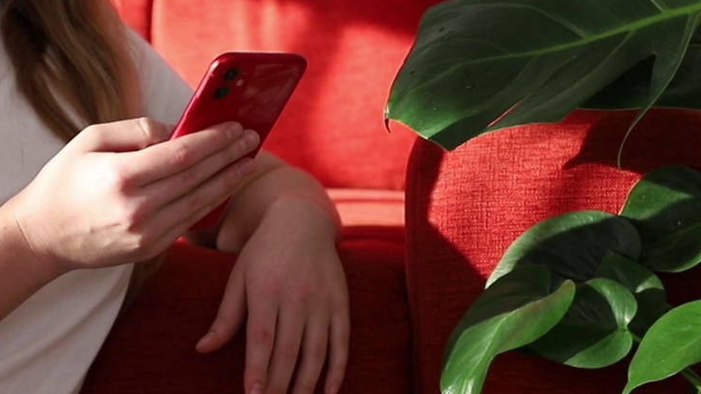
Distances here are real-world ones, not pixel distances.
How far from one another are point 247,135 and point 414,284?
0.87 ft

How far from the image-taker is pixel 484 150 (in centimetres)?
109

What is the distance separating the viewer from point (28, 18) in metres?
1.13

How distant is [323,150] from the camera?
1.70 meters

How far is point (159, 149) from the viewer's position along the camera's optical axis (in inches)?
33.4

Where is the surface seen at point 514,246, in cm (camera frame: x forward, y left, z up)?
(103, -14, -4)

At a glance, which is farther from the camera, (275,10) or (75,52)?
(275,10)

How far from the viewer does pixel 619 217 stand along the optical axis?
1.01 metres

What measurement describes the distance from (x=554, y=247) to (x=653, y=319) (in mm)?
102

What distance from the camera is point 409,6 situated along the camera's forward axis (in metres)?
1.66

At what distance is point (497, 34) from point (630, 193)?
19cm

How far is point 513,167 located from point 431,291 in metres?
0.14

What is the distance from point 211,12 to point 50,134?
2.42 feet

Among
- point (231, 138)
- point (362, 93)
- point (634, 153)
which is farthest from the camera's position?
point (362, 93)

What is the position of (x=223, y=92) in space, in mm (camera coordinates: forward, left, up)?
(895, 97, 80)

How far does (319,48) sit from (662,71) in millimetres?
876

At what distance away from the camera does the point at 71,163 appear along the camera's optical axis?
2.85 feet

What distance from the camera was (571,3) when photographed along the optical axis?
0.96 m

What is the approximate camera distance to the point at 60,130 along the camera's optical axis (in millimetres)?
1063

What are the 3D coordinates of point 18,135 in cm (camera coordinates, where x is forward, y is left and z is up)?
(103, 29, 5)

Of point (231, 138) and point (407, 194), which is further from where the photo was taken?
point (407, 194)

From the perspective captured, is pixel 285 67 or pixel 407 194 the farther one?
pixel 407 194

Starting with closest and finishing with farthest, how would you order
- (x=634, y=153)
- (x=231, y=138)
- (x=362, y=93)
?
(x=231, y=138) < (x=634, y=153) < (x=362, y=93)
